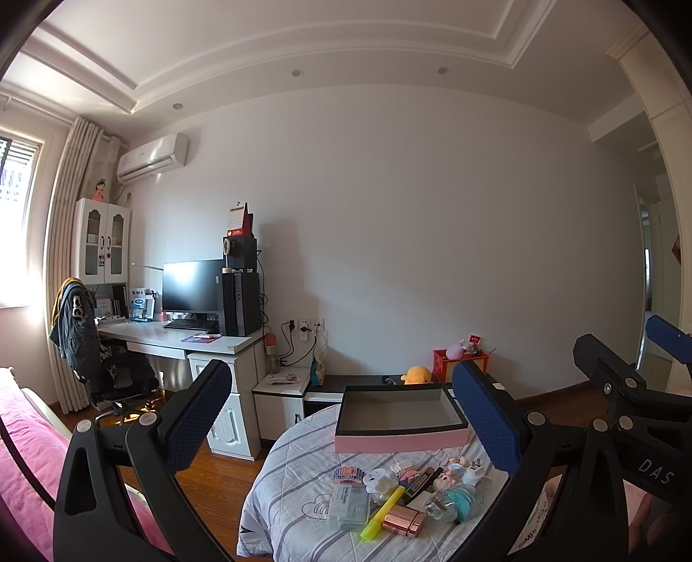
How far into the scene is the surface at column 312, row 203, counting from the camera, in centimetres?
175.6 cm

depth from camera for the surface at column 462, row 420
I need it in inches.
19.2 in

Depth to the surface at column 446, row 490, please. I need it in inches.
12.1 in

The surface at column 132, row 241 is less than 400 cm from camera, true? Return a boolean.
true

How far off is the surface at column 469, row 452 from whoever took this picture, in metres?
0.426 m

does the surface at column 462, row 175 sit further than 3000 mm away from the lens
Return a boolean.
false

